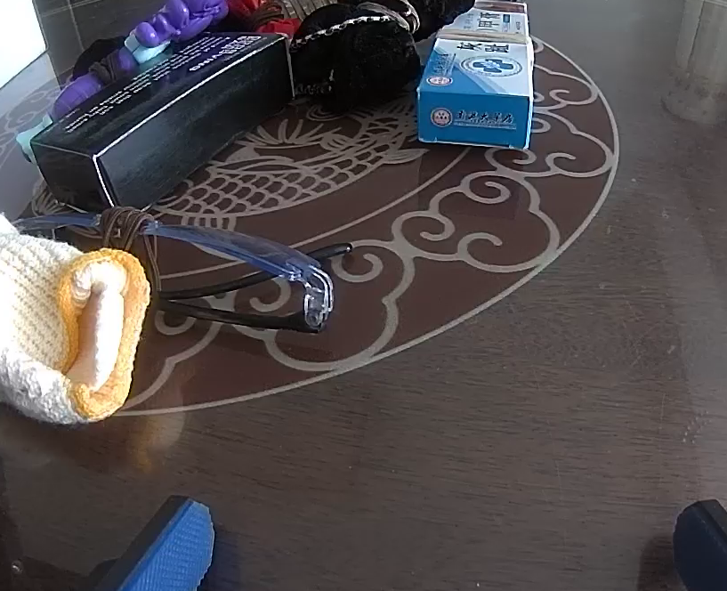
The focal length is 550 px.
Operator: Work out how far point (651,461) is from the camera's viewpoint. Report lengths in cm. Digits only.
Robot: 10.9
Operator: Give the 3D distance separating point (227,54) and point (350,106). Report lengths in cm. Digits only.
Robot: 5.5
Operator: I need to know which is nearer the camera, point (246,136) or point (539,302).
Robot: point (539,302)
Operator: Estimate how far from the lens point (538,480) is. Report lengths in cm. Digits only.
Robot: 11.0
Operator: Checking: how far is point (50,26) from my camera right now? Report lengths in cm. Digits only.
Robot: 44.3
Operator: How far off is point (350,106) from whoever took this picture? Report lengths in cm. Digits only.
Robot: 21.8
